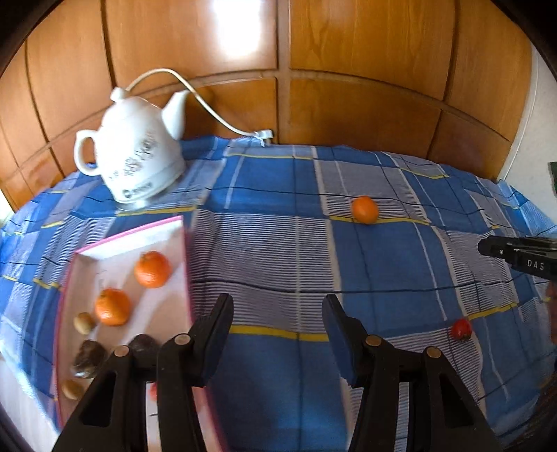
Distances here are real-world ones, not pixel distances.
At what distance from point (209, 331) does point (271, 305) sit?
4.65 inches

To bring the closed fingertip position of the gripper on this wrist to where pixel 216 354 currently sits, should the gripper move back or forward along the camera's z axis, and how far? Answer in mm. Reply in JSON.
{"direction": "back", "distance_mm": 54}

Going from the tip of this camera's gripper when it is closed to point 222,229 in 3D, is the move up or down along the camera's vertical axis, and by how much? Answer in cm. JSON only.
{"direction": "up", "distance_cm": 5.0}

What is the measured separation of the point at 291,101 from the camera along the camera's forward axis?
14.31 inches

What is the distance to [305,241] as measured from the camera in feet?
0.82

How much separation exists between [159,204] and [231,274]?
185 millimetres

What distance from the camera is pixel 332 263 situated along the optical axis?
231mm

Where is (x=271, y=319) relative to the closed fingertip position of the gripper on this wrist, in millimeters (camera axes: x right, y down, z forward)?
(-4, 35, 54)

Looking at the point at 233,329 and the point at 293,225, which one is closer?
the point at 233,329

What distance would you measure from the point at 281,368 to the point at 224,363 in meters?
0.05

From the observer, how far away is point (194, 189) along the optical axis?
1.023ft

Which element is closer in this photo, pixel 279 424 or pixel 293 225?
pixel 279 424

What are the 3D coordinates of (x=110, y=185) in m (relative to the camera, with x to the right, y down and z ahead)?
(-0.270, -0.093, 0.261)

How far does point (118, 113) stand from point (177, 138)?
0.11 metres

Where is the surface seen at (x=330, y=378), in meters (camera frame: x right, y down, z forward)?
(0.045, 0.114, 0.149)

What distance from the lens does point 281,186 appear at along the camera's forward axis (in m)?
0.31

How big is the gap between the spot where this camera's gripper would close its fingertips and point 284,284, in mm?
83

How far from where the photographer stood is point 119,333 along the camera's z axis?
16.6 centimetres

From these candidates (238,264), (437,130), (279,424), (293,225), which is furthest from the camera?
(437,130)

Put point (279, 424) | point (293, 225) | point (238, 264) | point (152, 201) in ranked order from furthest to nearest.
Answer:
point (152, 201) → point (293, 225) → point (238, 264) → point (279, 424)

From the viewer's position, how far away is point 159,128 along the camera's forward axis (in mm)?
250

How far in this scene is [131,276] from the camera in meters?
0.21

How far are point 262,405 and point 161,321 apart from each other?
0.12 meters

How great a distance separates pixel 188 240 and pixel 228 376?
15.6 cm

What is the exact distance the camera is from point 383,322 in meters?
0.18

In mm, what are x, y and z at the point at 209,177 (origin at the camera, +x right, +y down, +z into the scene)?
(-112, -108, 333)

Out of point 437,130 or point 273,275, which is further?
point 437,130
